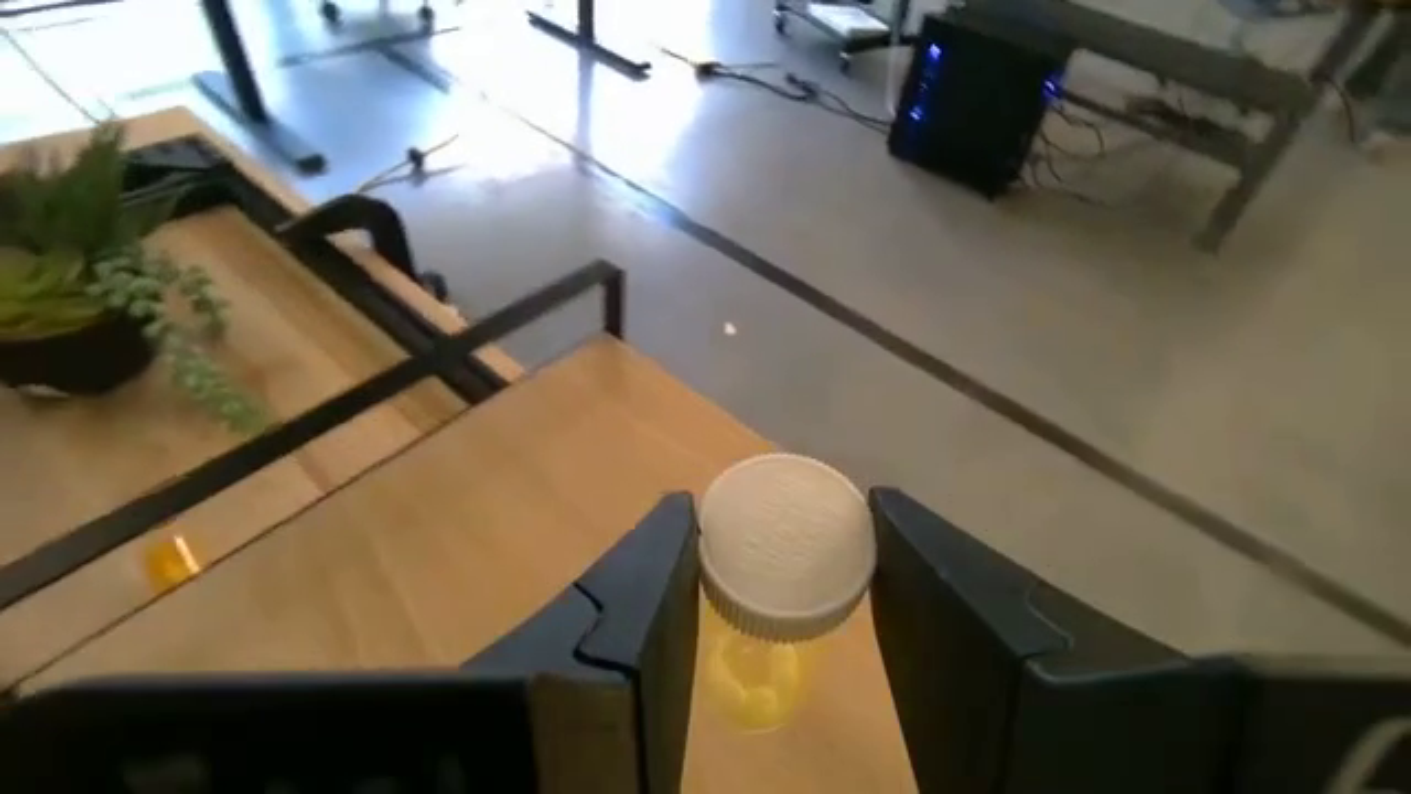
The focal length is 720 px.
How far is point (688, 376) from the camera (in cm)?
175.3
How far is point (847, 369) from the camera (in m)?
1.85
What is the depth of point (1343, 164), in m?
3.21
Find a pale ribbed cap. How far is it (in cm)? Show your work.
Location: (785, 519)
Edges: (787, 455), (787, 640)
Size in the image = 640 − 455 = 185 px
Physical size ≈ 2.6 cm
Distance from the camera = focal length × physical size / size in the image = 720 × 2.6 / 185 = 10.1 cm
